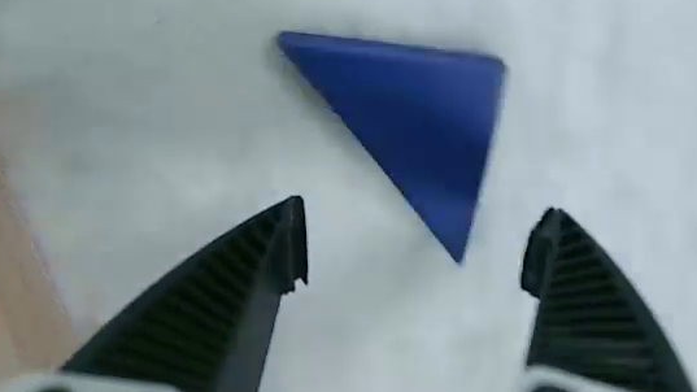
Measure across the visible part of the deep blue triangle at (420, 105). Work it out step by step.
Real size ≈ 3.1 cm
Edges: (366, 150), (483, 53)
Size in pixels = sqrt((483 - 366)^2 + (150 - 53)^2) = 152 px
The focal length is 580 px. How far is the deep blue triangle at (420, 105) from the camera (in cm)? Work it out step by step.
Depth = focal length * real size / size in pixels = 580 * 3.1 / 152 = 11.8 cm
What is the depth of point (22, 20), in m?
0.123
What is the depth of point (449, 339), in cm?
15.3
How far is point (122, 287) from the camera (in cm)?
15.0
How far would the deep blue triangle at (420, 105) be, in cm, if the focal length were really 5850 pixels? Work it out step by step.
Depth = focal length * real size / size in pixels = 5850 * 3.1 / 152 = 119.3 cm
